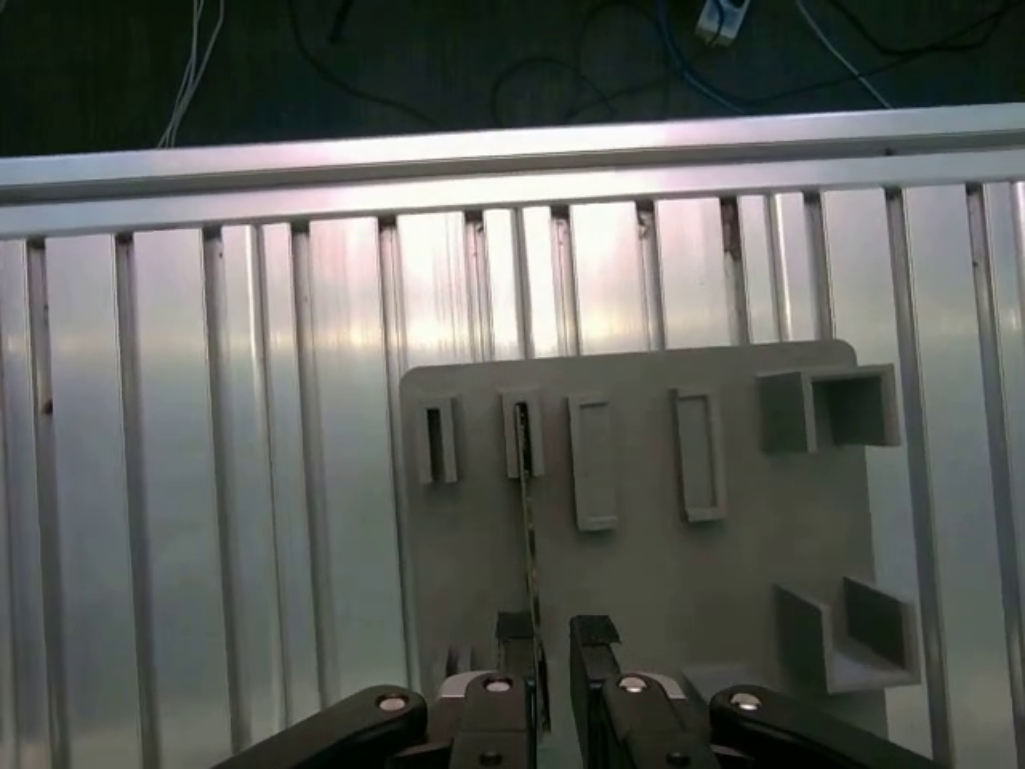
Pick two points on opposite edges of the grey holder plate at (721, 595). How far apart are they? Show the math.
True size ≈ 20.4 cm
Edges: (413, 562), (869, 533)
Apparent size = √((869 − 413)² + (562 − 533)²) = 457 px
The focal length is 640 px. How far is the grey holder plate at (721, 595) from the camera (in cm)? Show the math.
Distance from the camera = focal length × true size ÷ apparent size = 640 × 20.4 ÷ 457 = 28.6 cm
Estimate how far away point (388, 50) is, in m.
1.126
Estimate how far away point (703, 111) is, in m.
1.145
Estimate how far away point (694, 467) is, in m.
0.273
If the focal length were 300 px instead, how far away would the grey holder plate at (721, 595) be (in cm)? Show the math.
Distance from the camera = focal length × true size ÷ apparent size = 300 × 20.4 ÷ 457 = 13.4 cm
